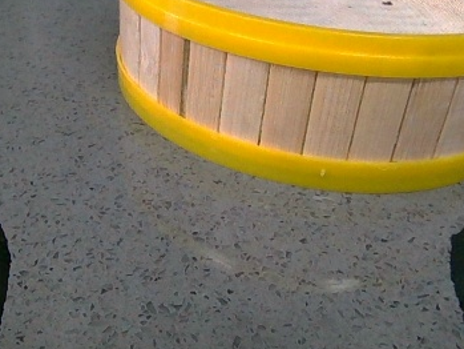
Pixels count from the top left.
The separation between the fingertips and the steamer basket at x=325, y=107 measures 12 centimeters.
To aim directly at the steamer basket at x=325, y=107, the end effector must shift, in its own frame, down.
